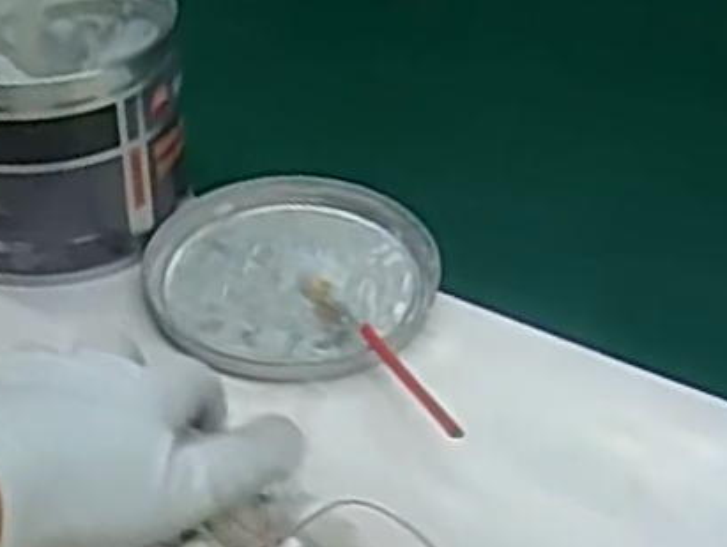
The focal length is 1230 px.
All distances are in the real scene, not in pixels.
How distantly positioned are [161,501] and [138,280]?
0.20 meters

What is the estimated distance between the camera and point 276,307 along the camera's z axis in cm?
54.2

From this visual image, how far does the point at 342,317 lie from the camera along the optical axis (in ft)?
1.75

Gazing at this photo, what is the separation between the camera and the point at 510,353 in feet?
1.71

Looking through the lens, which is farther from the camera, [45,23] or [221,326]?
[45,23]

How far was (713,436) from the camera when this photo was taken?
0.48 m

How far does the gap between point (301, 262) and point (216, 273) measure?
3.8 cm

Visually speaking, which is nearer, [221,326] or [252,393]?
[252,393]

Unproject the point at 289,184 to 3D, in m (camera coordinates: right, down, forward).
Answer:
(-0.036, -0.043, 0.600)

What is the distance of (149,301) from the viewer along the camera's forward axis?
1.775ft

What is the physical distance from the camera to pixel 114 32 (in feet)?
1.98

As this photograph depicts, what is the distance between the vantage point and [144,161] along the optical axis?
0.54 m

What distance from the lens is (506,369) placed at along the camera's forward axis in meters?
0.51

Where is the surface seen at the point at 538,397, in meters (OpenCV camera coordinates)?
(0.071, 0.050, 0.494)

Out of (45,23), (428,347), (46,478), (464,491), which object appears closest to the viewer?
(46,478)

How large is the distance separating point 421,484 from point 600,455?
0.07m

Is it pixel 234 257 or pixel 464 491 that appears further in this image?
pixel 234 257

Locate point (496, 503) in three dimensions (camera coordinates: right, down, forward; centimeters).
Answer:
(4.8, 8.4, 44.6)

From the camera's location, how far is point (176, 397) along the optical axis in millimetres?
426

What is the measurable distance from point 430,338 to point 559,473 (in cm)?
9.2

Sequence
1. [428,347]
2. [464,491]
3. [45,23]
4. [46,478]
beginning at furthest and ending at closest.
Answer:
[45,23] → [428,347] → [464,491] → [46,478]

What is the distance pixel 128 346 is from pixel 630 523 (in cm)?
19.5

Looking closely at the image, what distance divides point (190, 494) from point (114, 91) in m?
0.21
